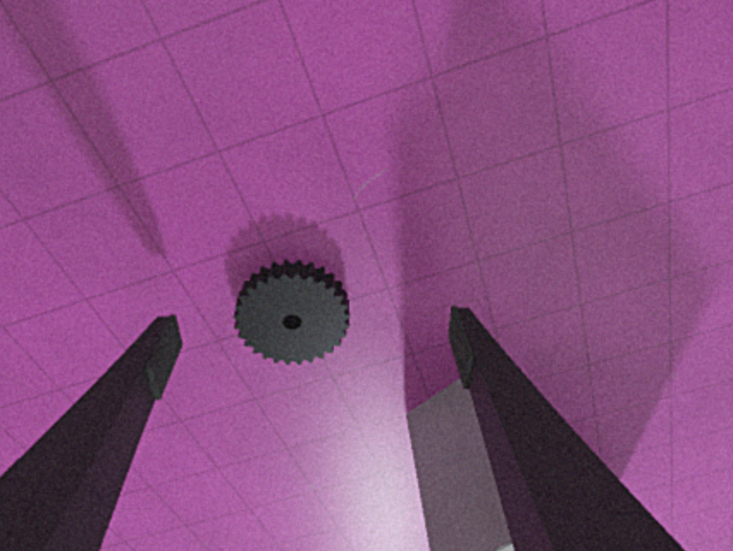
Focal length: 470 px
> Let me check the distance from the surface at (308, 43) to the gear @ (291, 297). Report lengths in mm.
roughly 83 millimetres
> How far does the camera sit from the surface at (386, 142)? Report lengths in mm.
Approximately 147 millimetres.
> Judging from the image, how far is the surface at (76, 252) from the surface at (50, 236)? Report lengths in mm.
The distance is about 9 millimetres.
